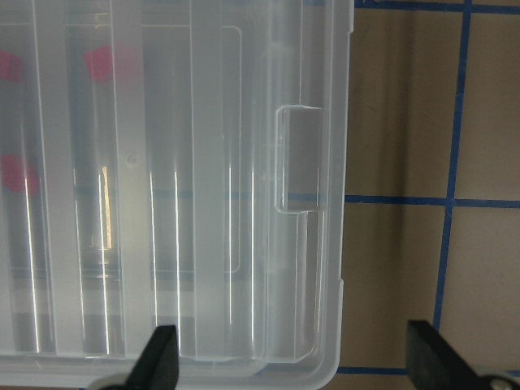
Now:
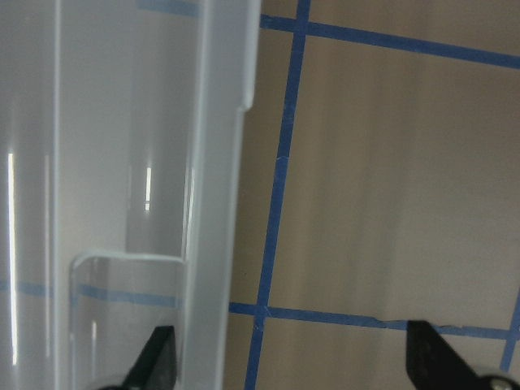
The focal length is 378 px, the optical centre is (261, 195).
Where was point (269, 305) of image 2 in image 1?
[454, 197]
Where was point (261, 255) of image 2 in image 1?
[448, 163]
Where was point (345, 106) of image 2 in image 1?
[499, 56]
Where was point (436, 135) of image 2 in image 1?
out of view
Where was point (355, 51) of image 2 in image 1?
[503, 20]
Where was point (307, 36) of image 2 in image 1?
[471, 14]
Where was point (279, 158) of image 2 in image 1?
[457, 95]
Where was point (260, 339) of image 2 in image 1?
[449, 222]
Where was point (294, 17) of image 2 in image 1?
[462, 2]
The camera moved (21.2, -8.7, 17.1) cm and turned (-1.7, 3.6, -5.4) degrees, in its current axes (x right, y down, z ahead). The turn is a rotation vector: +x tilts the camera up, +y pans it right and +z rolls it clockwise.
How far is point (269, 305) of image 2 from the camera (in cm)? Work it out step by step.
Match in image 1: (454, 197)
Lens distortion: small
Corrected for the turn = (454, 197) rotated by (1.7, -3.6, 5.4) degrees = (424, 202)
Shift in x = 424 - 269 = 155 px
Pixels from centre = 424 - 261 = 163 px
Depth = (focal length * move right - pixels from centre * move ahead) / shift = (378 * 21.2 - 163 * 17.1) / 155 = (8013.6 - 2787.3) / 155 = 5226.3 / 155 = 33.7 cm
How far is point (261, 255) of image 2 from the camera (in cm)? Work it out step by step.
Match in image 1: (448, 163)
Lens distortion: small
Corrected for the turn = (448, 163) rotated by (1.7, -3.6, 5.4) degrees = (422, 169)
Shift in x = 422 - 261 = 161 px
Pixels from centre = 422 - 261 = 161 px
Depth = (focal length * move right - pixels from centre * move ahead) / shift = (378 * 21.2 - 161 * 17.1) / 161 = (8013.6 - 2753.1) / 161 = 5260.5 / 161 = 32.7 cm
